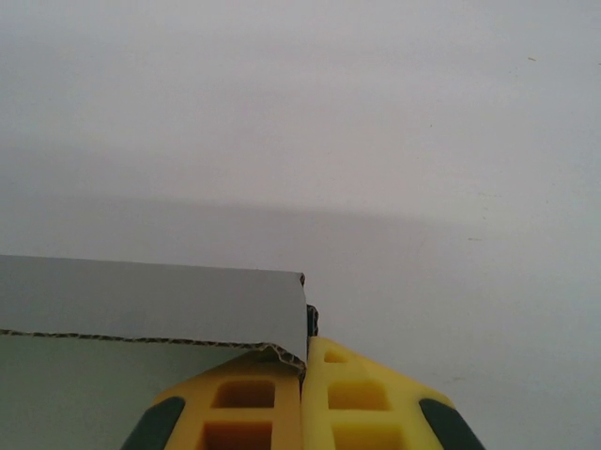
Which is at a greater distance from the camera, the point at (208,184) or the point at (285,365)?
the point at (208,184)
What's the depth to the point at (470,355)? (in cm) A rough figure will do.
19cm
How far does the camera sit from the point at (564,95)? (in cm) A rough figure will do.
26cm
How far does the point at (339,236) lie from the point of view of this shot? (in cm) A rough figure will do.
22cm
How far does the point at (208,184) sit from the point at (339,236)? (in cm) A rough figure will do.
9cm
